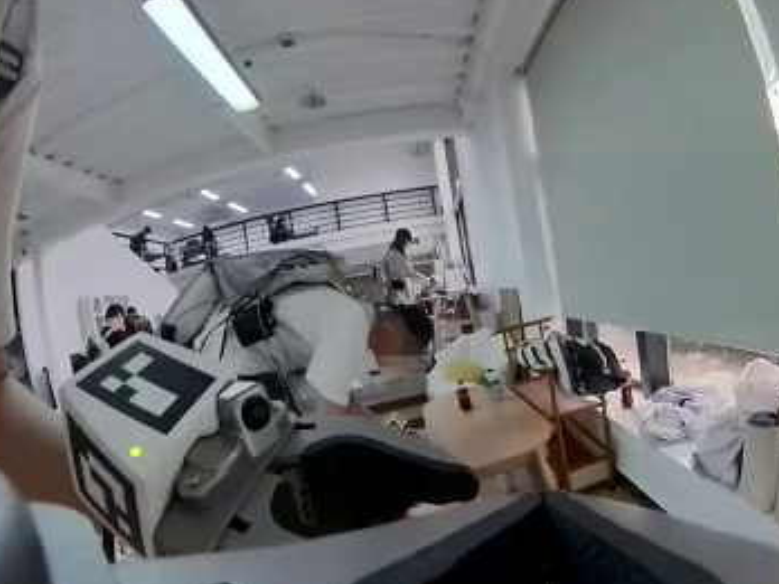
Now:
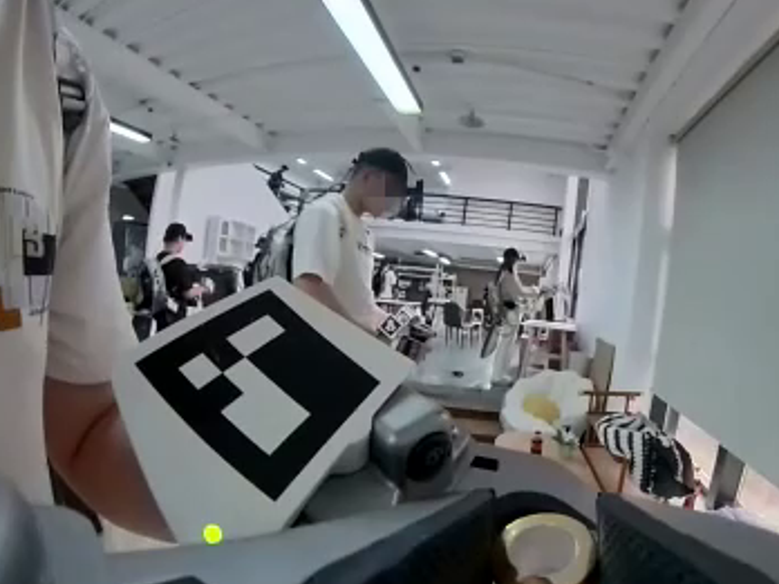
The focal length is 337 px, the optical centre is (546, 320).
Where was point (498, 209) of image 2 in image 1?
[371, 204]
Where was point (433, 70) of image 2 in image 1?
[265, 60]
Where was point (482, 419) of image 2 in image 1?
[413, 404]
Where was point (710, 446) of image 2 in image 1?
[630, 337]
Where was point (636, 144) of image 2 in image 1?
[485, 88]
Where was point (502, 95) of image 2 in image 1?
[341, 71]
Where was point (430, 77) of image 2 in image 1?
[264, 68]
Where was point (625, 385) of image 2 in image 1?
[536, 316]
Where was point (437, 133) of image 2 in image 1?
[285, 130]
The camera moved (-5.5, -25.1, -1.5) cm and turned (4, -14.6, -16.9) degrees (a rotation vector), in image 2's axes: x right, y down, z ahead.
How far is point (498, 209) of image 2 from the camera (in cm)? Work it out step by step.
Same point in image 1: (371, 204)
Lens distortion: too large to triangulate
Depth ≈ 474.3 cm
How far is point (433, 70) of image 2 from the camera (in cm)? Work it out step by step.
Same point in image 1: (265, 60)
Lens distortion: too large to triangulate
Depth ≈ 219.8 cm
